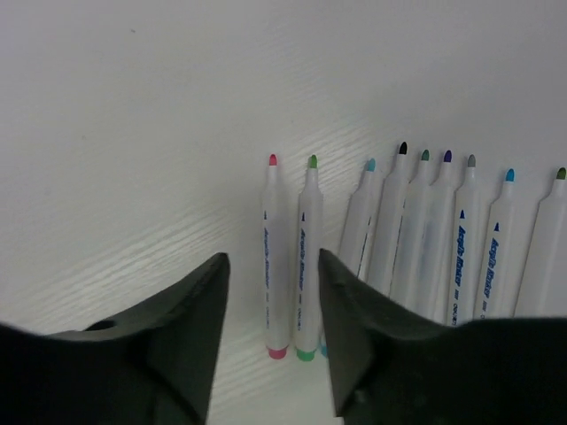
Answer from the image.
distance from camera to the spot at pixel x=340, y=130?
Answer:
19.7 centimetres
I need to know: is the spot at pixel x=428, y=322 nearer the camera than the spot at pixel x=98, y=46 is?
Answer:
yes
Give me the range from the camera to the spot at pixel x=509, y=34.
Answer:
20.0 centimetres
